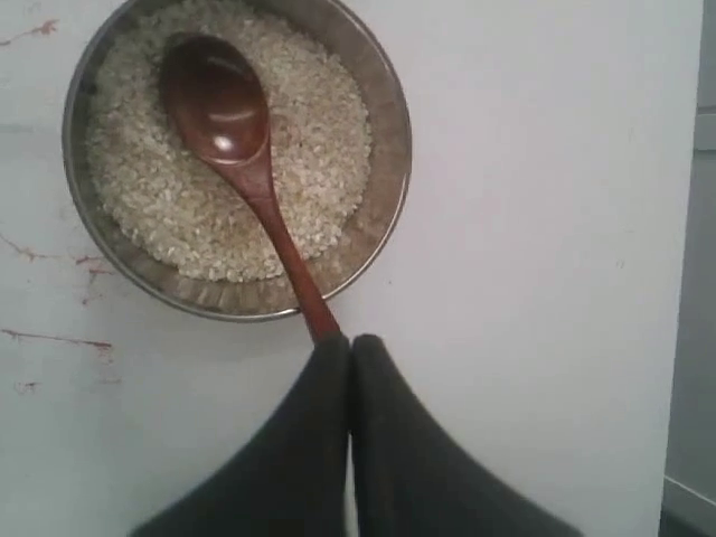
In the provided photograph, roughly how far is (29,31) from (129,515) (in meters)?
0.225

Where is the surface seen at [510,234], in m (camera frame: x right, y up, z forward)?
(0.101, 0.006, 0.363)

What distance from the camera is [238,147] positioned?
0.235m

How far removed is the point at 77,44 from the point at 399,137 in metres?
0.146

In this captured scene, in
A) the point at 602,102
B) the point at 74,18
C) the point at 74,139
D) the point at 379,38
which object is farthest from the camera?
the point at 602,102

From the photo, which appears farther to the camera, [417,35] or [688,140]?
[688,140]

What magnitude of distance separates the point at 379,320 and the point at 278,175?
119 mm

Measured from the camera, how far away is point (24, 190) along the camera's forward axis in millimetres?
237

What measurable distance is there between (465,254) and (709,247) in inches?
9.66

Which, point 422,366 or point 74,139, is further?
point 422,366

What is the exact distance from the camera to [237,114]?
9.25 inches

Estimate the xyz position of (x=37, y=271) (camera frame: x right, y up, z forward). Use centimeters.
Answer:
(-13.9, -1.2, 24.3)

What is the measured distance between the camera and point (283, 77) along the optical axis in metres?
0.241

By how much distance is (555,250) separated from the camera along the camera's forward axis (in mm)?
383

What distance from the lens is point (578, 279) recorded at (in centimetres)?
39.5

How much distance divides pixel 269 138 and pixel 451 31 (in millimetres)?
155

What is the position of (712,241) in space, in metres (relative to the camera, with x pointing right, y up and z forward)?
(0.290, 0.003, 0.455)

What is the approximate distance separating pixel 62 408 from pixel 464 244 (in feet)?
0.771

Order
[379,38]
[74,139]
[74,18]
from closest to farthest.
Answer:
1. [74,139]
2. [74,18]
3. [379,38]

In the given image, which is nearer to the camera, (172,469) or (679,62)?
(172,469)

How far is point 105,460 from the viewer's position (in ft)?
0.859

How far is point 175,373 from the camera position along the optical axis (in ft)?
0.894

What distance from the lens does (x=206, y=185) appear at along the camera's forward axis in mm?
235
